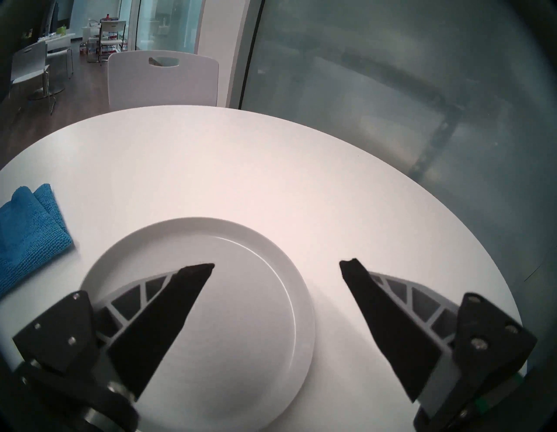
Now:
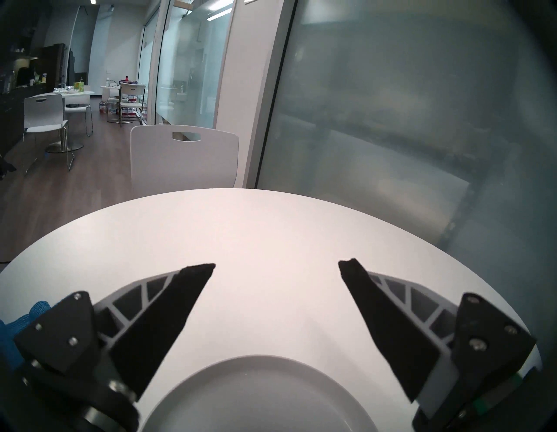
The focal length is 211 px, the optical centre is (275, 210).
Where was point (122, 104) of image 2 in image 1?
[102, 42]
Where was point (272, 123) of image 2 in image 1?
[255, 50]
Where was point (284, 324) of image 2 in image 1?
[238, 208]
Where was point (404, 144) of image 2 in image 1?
[384, 75]
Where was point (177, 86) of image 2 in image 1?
[159, 19]
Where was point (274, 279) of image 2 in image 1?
[235, 177]
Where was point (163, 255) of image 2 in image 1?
[132, 154]
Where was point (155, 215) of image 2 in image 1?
[127, 124]
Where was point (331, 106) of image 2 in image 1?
[315, 32]
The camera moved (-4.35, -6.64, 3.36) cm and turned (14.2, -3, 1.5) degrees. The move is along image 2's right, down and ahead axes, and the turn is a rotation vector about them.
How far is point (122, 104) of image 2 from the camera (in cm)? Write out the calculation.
Same point in image 1: (102, 42)
Lens distortion: too large to triangulate
Depth ~ 362.5 cm
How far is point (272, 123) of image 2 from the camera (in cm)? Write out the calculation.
Same point in image 1: (255, 50)
Lens distortion: too large to triangulate
Depth ~ 107.3 cm
